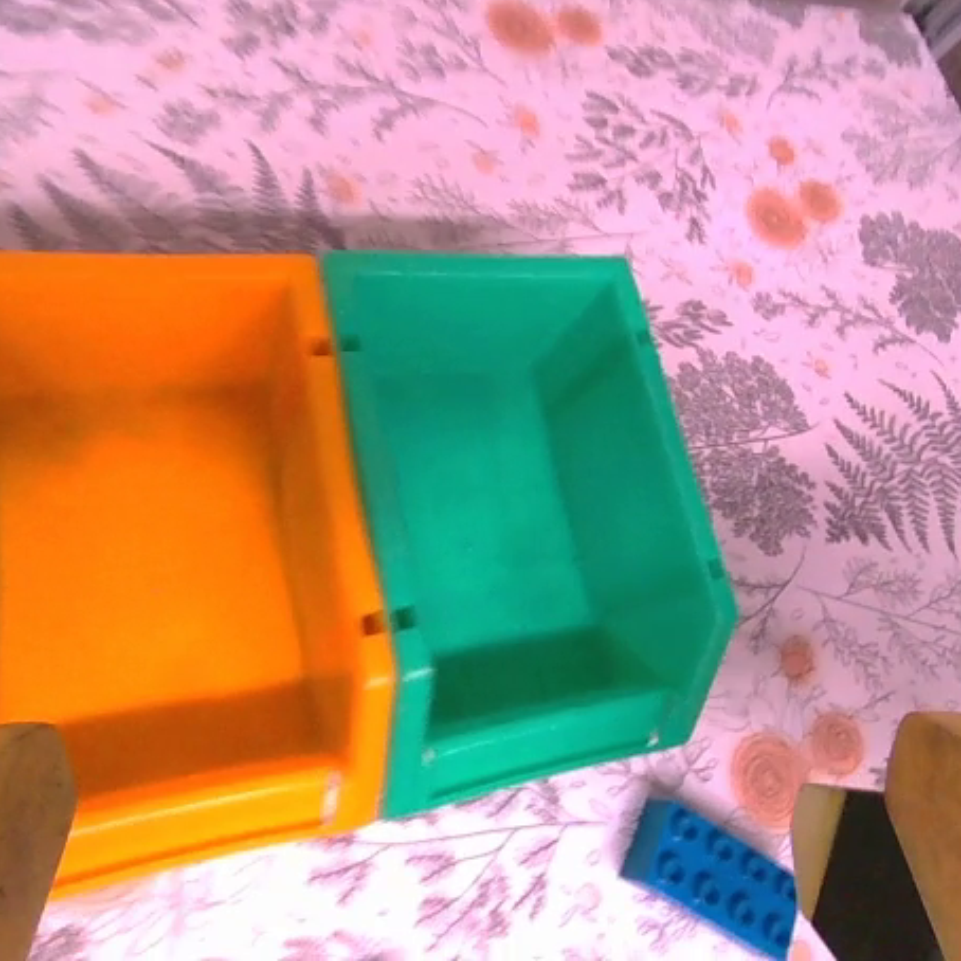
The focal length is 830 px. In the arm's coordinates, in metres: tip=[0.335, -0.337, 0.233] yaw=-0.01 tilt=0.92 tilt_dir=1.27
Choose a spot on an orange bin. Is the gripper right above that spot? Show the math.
Orange bin: pixel (119, 494)
Spot straight below the gripper: (271, 792)
Offset right in the picture ≈ -0.057 m
Offset up in the picture ≈ 0.100 m
Picture right, in the arm's axes = (cos(yaw), sin(yaw)) = (cos(-0.01), sin(-0.01)) = (1.000, -0.010)
Picture up, in the arm's axes = (-sin(yaw), cos(yaw)) = (0.010, 1.000)
Move = offset right × picture right + offset up × picture up = -0.057 × (1.000, -0.010) + 0.100 × (0.010, 1.000) = (-0.056, 0.101) m
New position = tip + move = (0.335, -0.337) + (-0.056, 0.101) = (0.279, -0.236) m
Distance to move = √((-0.056)² + 0.101²) = 0.115 m
Lined up (within 0.02 m)? 0.115 ≥ 0.02, so no
